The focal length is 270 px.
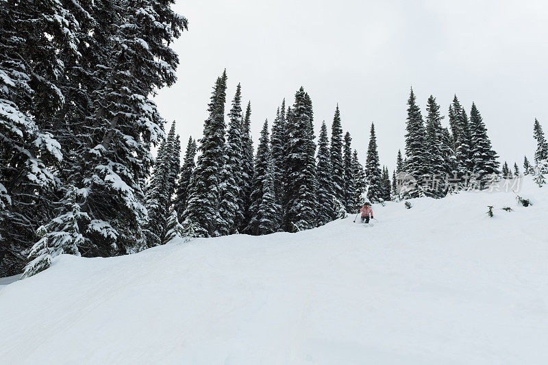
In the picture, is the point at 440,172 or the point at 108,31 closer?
the point at 108,31

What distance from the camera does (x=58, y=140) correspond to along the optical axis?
12320 mm

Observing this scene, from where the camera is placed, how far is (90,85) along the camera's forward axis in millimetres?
13031

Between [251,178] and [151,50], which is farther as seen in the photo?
[251,178]

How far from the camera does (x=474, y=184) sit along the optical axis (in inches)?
1083

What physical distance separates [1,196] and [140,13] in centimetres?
831

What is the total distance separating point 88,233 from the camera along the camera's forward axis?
10.6 m

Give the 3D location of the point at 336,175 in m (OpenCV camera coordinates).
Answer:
(8.68, -0.95, 38.06)

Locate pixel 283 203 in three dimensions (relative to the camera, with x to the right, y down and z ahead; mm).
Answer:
(1215, 2514, 33625)

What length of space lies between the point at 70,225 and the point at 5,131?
3395 millimetres

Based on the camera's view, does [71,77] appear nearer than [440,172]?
Yes

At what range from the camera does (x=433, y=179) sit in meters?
35.9

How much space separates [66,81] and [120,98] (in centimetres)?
323

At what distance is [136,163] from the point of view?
38.2 ft

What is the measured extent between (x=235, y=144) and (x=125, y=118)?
1927cm

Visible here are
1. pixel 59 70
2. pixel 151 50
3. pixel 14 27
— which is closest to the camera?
pixel 14 27

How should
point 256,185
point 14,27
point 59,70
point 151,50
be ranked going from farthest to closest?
1. point 256,185
2. point 151,50
3. point 59,70
4. point 14,27

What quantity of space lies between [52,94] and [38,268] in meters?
5.88

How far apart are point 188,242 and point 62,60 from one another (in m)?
9.96

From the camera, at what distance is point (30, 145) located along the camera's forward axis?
8641mm

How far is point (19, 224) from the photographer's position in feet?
32.7

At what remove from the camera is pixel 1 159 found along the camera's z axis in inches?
332

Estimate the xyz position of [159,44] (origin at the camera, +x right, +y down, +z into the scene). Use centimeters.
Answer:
(-511, -617, 1225)
